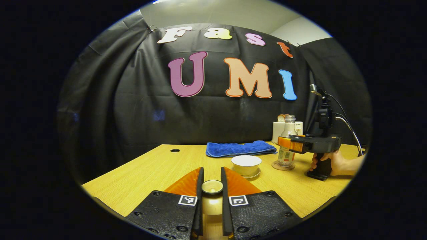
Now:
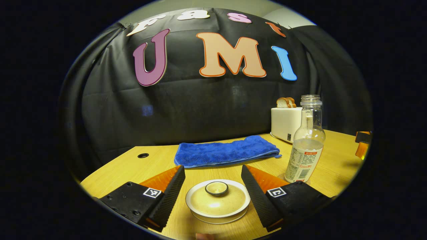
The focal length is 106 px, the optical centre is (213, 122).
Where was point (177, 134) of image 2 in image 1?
[202, 137]
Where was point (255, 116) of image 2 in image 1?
[261, 127]
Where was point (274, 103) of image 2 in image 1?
[275, 118]
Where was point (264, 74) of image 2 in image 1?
[270, 96]
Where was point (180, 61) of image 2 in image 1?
[211, 80]
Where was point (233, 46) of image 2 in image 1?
[250, 72]
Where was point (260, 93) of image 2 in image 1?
[266, 110]
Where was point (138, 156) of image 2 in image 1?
[170, 150]
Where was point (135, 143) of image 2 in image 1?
[162, 141]
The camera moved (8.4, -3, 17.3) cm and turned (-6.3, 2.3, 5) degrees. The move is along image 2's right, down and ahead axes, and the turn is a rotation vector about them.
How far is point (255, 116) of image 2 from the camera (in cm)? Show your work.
Same point in image 1: (261, 127)
Lens distortion: small
With the camera's turn undone = (261, 127) rotated by (6.3, -2.3, -5) degrees = (256, 111)
Shift in y = 111 - 116 = -5 px, too small to triangulate
Estimated depth ≈ 49.6 cm
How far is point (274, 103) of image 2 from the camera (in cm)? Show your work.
Same point in image 1: (275, 118)
Lens distortion: too large to triangulate
Estimated depth ≈ 48.7 cm
